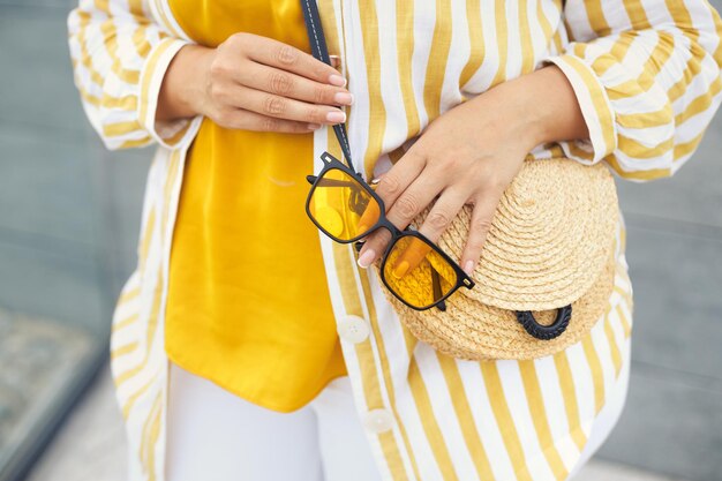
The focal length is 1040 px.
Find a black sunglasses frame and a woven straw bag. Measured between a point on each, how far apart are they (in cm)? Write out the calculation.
Black sunglasses frame: at (386, 225), depth: about 72.2 cm
Woven straw bag: at (528, 268), depth: about 76.1 cm
Difference in the image plane: about 10.9 cm
Depth difference = 76.1 - 72.2 = 3.9 cm
Distance = sqrt(difference in the image plane^2 + depth difference^2) = sqrt(10.9^2 + 3.9^2) = 11.6 cm
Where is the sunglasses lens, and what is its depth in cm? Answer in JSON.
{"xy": [343, 205], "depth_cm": 73.3}
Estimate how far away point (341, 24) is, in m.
0.75
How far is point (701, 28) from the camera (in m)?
0.82
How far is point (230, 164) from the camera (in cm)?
83.9
